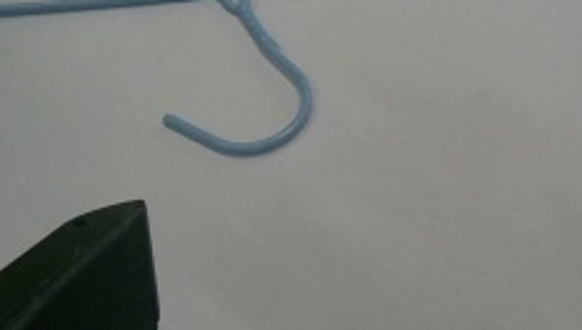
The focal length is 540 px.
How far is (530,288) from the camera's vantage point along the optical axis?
174mm

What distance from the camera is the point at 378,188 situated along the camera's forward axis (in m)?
0.205

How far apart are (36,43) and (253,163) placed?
0.430 feet

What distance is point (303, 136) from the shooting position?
0.734 feet

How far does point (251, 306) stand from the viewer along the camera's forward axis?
0.187 metres

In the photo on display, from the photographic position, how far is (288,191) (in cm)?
21.0

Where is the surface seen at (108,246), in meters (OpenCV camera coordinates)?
(-0.025, 0.012, 0.079)

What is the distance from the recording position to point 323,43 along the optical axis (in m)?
0.251

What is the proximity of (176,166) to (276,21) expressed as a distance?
88 millimetres

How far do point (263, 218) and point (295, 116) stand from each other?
0.161 feet

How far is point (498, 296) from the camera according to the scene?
17.4cm

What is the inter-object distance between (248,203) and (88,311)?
0.136m

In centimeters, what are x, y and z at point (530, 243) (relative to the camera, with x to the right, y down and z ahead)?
(8.5, 2.8, 18.3)

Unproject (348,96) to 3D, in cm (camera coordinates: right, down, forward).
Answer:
(2.5, -2.9, 23.2)

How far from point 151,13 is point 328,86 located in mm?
100

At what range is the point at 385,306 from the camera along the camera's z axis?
17.9cm

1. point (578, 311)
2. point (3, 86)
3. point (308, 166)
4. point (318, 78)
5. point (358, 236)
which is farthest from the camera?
point (3, 86)

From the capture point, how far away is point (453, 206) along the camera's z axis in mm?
196

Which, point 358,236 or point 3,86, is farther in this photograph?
point 3,86

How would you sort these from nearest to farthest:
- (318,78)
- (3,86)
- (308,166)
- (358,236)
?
(358,236)
(308,166)
(318,78)
(3,86)

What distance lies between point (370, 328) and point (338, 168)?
0.213ft

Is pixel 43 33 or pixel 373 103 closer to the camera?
pixel 373 103

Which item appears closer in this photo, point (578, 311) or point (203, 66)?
point (578, 311)
